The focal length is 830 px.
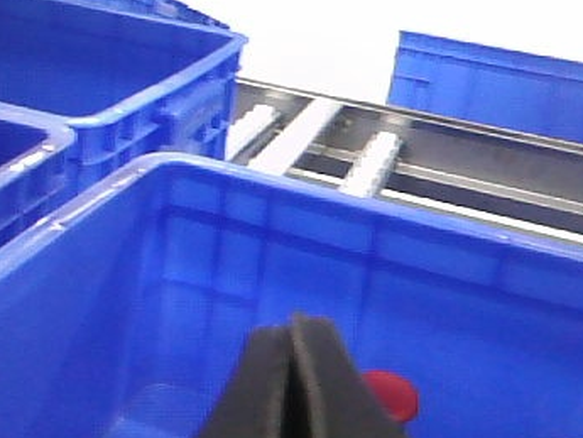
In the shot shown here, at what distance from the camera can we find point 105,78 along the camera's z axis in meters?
0.826

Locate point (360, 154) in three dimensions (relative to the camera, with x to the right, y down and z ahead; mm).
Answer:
(90, -84, 1083)

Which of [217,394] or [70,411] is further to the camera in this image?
[217,394]

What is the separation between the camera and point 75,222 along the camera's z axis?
0.406 meters

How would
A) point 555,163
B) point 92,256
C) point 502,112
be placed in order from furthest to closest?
point 502,112 > point 555,163 > point 92,256

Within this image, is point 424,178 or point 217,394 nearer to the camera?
point 217,394

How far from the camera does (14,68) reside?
84.0cm

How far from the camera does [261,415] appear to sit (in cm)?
8.9

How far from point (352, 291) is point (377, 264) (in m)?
0.024

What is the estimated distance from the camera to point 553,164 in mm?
1115

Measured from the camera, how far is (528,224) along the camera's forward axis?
111.7 centimetres

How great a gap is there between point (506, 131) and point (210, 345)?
2.404 ft

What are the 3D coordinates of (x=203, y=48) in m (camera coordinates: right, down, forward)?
(-0.085, -0.166, 0.796)

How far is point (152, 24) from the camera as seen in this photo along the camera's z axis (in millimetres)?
797

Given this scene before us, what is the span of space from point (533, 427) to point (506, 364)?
41 millimetres

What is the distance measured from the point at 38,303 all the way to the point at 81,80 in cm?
48.6

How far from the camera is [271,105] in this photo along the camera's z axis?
1.170 metres

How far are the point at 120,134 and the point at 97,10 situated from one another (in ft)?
0.918

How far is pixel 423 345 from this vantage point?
0.488 m

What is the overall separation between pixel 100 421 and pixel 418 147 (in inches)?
29.46

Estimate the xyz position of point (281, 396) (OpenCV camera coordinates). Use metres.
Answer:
(-0.001, 0.019, 0.093)

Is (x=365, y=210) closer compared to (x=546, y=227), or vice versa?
(x=365, y=210)

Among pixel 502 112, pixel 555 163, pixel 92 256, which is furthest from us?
pixel 502 112
